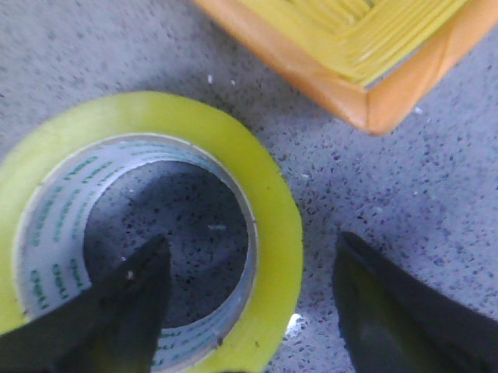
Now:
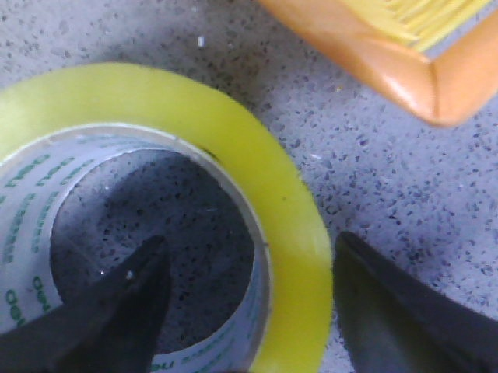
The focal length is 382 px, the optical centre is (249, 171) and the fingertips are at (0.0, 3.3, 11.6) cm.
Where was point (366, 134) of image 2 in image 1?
[339, 151]
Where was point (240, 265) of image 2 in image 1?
[236, 254]
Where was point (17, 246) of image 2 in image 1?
[62, 231]
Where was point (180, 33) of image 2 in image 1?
[194, 72]
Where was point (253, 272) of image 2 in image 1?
[246, 261]
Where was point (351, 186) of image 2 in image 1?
[327, 192]
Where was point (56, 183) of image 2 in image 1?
[95, 183]
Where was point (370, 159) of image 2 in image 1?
[342, 171]
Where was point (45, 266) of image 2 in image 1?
[79, 252]
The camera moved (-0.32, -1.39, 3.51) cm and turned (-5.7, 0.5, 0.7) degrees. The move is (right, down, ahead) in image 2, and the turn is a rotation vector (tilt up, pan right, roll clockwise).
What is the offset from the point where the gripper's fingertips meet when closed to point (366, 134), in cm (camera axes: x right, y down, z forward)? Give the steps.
In image 1: (339, 151)
Lens distortion: small
Corrected for the turn = (339, 151) rotated by (5.7, -0.5, -0.7) degrees = (336, 112)
Shift in x = 336 - 366 = -30 px
Pixels from centre = 336 - 249 = 87 px
Depth = (focal length × move right - pixels from centre × move ahead) / shift = (382 × (-0.32) - 87 × 3.51) / (-30) = (-122.24 - 305.37) / (-30) = -427.61 / (-30) = 14.3 cm
Right of the camera = (x - centre x) × depth / focal length = (366 - 249) × 14.3 / 382 = 4.4 cm
Down from the camera = (y - centre y) × depth / focal length = (134 - 171) × 14.3 / 382 = -1.4 cm
Offset = (right, down, depth) - fingertips = (4.4, -1.4, 14.3) - (0.0, 3.3, 11.6) = (4.4, -4.7, 2.7) cm
Between the fingers? no
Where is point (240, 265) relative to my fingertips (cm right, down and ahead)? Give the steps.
In image 1: (236, 254)
Lens distortion: small
Corrected for the turn = (236, 254) rotated by (5.7, -0.5, -0.7) degrees = (234, 215)
Shift in y = 215 - 265 = -50 px
Pixels from centre = 215 - 171 = 44 px
Depth = (focal length × move down - pixels from centre × move ahead) / shift = (382 × (-1.39) - 44 × 3.51) / (-50) = (-530.98 - 154.44) / (-50) = -685.42 / (-50) = 13.7 cm
Right of the camera = (x - centre x) × depth / focal length = (240 - 249) × 13.7 / 382 = -0.3 cm
Down from the camera = (y - centre y) × depth / focal length = (265 - 171) × 13.7 / 382 = 3.4 cm
Offset = (right, down, depth) - fingertips = (-0.3, 3.4, 13.7) - (0.0, 3.3, 11.6) = (-0.3, 0.1, 2.1) cm
Between the fingers? no
